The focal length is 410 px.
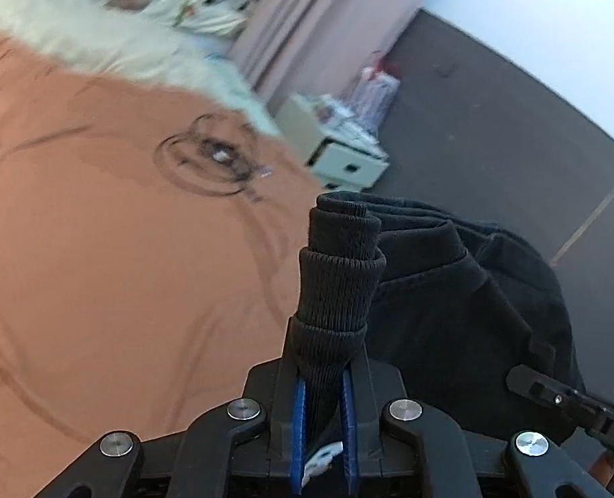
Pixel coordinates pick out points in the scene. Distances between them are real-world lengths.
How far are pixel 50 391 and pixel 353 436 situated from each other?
0.40 m

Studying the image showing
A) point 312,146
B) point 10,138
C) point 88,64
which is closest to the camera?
point 10,138

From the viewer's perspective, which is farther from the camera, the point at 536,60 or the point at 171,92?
the point at 536,60

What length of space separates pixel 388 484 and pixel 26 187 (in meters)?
0.64

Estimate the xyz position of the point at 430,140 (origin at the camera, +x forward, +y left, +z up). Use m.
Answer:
(1.701, -0.535, 0.471)

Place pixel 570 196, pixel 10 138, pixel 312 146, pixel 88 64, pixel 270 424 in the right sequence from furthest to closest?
pixel 312 146 > pixel 570 196 > pixel 88 64 > pixel 10 138 > pixel 270 424

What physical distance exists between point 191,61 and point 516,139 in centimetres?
121.4

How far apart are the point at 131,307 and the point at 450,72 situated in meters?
1.66

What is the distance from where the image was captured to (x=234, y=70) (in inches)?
58.22

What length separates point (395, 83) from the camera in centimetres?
179.4

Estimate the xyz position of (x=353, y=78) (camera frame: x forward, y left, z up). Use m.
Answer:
(1.810, -0.213, 0.795)

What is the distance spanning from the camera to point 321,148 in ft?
5.23

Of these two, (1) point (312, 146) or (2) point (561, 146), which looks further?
(1) point (312, 146)

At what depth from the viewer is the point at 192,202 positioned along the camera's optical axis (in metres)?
0.74

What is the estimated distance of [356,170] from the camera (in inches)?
68.71

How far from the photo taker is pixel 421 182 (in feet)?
5.66

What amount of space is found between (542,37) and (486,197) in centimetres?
73.8

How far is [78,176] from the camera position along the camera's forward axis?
0.60 m

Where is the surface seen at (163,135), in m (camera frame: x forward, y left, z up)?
(0.816, 0.306, 0.237)

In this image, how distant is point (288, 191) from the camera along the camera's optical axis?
0.98 m

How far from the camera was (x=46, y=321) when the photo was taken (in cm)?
40.5

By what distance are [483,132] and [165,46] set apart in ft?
4.07

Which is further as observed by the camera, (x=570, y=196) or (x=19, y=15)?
(x=570, y=196)
